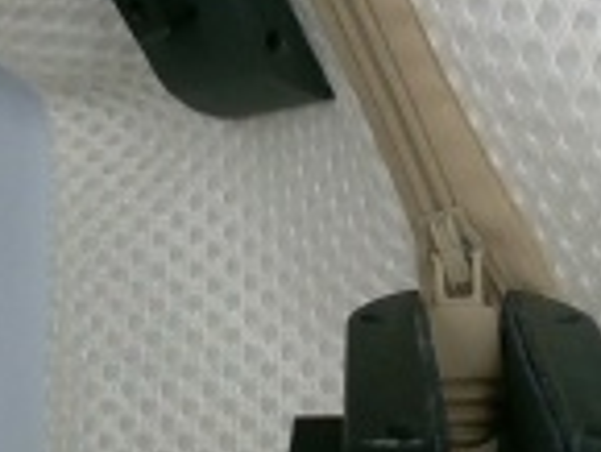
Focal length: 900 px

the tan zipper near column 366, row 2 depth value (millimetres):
100
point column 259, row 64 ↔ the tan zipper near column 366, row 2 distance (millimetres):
14
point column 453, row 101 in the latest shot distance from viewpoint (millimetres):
102
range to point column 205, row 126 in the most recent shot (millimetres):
152
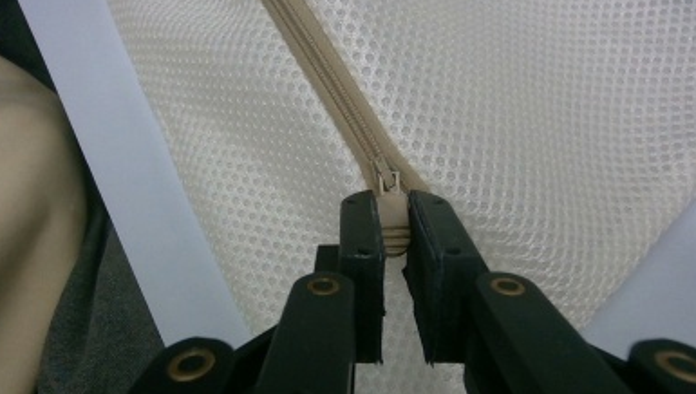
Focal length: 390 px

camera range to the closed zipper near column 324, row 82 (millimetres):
113
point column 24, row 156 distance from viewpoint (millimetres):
210
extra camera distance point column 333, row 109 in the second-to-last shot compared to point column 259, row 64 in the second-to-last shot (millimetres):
29
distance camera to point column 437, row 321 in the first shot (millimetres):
95
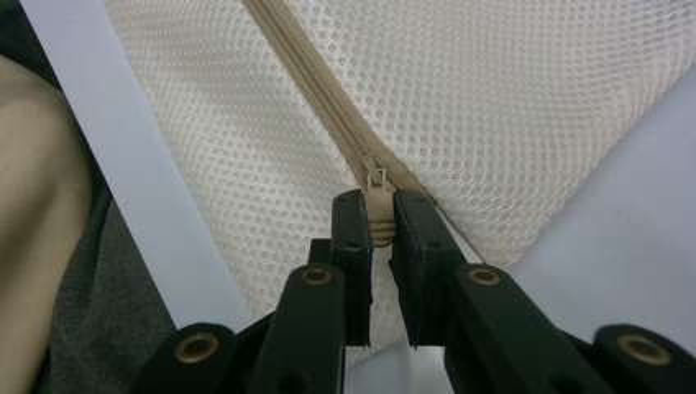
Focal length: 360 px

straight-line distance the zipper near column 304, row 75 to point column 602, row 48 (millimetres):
110
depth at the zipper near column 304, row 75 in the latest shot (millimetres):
115
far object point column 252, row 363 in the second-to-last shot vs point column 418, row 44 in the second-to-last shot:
point column 418, row 44 in the second-to-last shot
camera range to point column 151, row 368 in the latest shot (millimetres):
52
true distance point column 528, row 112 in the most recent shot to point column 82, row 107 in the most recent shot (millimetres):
183
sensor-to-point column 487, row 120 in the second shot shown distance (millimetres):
133
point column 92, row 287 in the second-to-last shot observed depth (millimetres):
196
